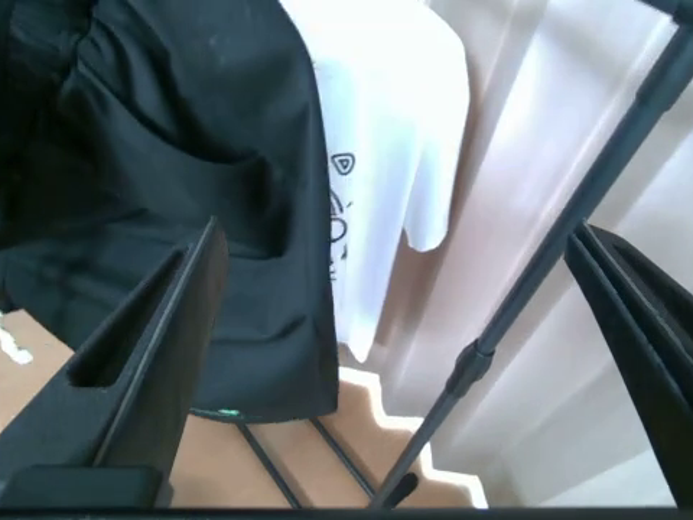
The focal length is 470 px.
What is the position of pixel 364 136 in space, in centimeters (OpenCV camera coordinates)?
(2.5, -17.3, 65.4)

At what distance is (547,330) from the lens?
76.0 centimetres

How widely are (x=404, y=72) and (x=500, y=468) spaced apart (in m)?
0.953

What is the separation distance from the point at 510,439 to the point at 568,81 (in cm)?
78.5

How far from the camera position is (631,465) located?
0.796m

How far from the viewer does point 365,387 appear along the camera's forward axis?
1.344 metres

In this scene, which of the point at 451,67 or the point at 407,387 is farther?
the point at 407,387

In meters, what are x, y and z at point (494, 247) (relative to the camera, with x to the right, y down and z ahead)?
(0.259, -0.022, 0.811)

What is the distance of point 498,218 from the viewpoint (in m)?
0.767

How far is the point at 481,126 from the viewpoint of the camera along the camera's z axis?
0.691 meters

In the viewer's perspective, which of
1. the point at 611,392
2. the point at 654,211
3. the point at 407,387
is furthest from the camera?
the point at 407,387

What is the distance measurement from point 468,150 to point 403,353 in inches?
22.67

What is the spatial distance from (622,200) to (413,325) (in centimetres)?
56.1

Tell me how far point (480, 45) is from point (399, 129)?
0.506ft

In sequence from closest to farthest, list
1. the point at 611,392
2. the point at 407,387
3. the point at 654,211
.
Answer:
the point at 654,211, the point at 611,392, the point at 407,387

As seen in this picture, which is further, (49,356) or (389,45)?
(49,356)

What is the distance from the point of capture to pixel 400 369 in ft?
3.885

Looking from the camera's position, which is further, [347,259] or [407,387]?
[407,387]

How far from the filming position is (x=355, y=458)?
1251mm

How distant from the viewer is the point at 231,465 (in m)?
1.188

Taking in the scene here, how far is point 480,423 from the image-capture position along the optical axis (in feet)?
3.381

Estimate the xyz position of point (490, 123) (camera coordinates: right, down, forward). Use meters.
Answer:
(0.210, -0.200, 0.675)

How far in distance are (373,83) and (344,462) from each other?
0.983 metres
